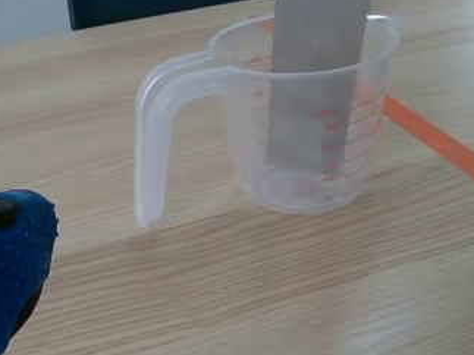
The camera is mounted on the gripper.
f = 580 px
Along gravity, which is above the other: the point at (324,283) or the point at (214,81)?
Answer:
The point at (214,81).
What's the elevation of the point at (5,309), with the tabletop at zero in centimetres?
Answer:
~11.9 cm.
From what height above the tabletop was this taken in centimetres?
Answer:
~18.5 cm.
